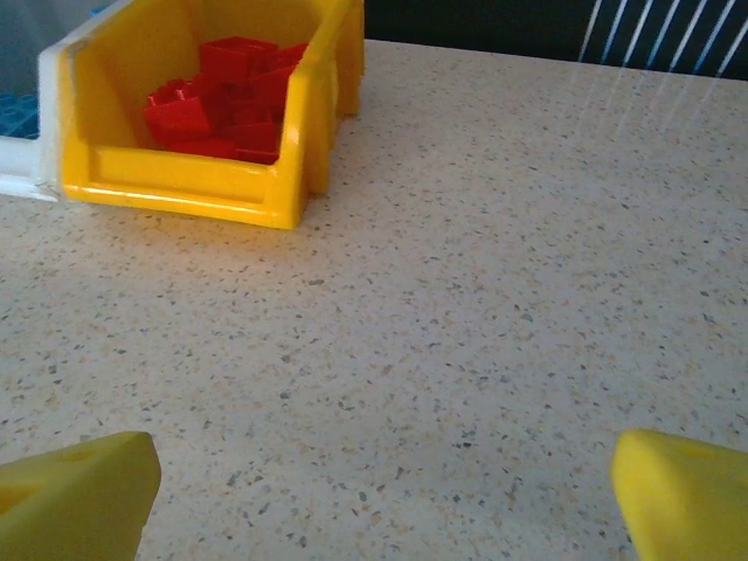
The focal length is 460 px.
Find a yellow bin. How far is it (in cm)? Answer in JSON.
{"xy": [187, 187], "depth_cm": 21.7}
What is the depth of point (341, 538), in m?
0.154
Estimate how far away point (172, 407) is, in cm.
18.4
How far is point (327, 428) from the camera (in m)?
0.179
